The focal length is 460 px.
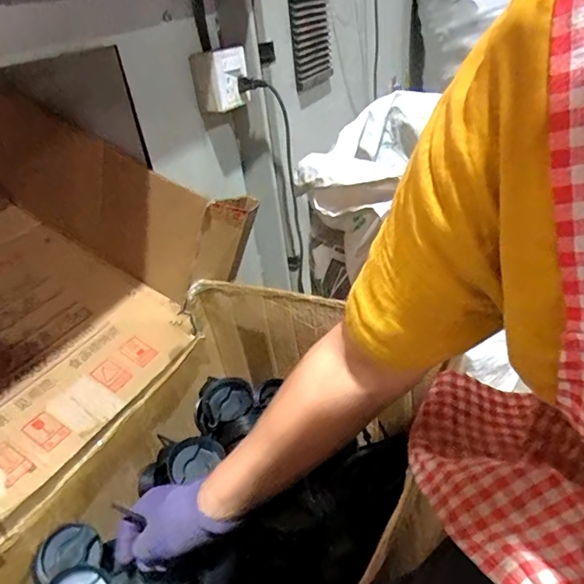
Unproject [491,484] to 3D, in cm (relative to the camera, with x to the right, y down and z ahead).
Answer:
(14.4, 13.9, 33.4)

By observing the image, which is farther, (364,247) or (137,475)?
(137,475)

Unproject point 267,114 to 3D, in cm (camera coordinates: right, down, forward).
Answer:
(-4.2, -30.8, 80.0)

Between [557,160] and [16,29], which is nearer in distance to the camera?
[557,160]

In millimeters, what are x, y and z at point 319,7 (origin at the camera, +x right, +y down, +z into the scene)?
(51, -518, 841)

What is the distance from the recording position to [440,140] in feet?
0.804

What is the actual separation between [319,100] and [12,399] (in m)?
0.729

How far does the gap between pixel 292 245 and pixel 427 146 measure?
2.261ft

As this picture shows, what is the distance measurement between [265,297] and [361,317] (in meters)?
0.360

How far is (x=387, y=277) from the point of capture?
0.310 m

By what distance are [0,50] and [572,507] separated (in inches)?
24.58

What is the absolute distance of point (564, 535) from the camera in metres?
0.295

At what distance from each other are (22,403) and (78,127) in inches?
14.93

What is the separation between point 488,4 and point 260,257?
33.74 inches

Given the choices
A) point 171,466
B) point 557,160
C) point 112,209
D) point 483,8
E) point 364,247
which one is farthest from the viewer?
point 483,8

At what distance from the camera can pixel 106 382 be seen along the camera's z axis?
647 millimetres

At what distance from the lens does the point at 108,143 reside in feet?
2.241

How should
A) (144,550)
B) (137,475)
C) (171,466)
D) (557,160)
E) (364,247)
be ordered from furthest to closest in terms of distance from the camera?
(137,475)
(171,466)
(364,247)
(144,550)
(557,160)

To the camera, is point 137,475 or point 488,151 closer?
point 488,151

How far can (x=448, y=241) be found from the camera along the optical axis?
254 mm

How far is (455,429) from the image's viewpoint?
0.442m

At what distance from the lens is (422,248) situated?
270 millimetres

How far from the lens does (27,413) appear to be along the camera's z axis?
1.926 ft
